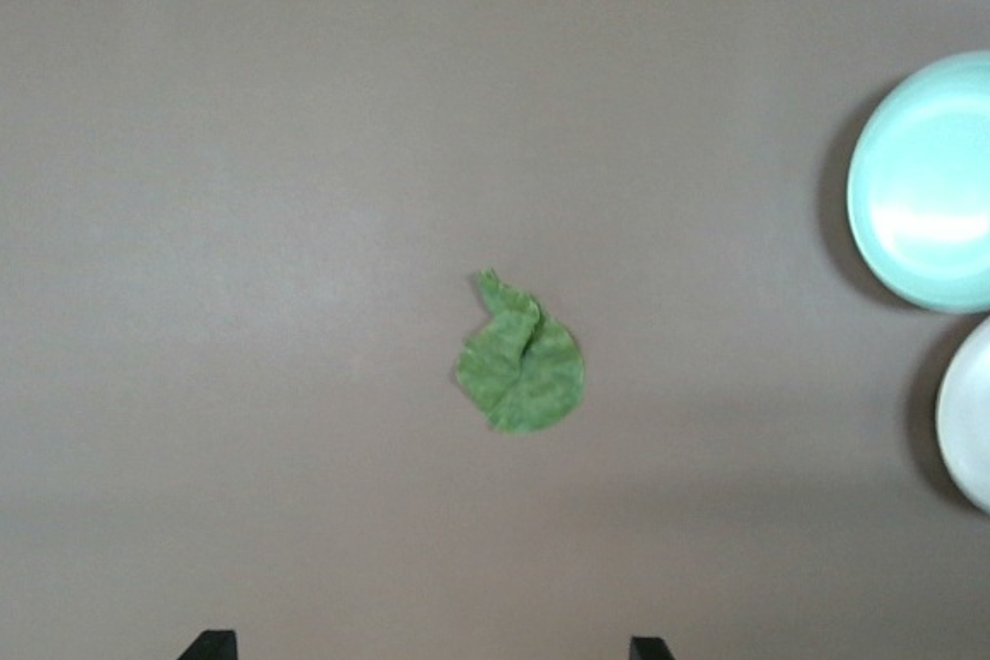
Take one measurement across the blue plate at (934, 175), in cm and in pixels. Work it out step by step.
True size ≈ 19.3 cm
Edge pixels: (933, 64), (933, 307)
Size in pixels = 307 − 64 = 243 px
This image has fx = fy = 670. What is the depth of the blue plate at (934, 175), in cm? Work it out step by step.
Distance from the camera = focal length × true size / size in pixels = 670 × 19.3 / 243 = 53.2 cm
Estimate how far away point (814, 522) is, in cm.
61.0
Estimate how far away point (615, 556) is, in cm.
62.0
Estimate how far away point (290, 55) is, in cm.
56.6
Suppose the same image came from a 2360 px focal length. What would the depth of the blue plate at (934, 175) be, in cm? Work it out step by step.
Distance from the camera = focal length × true size / size in pixels = 2360 × 19.3 / 243 = 187.4 cm
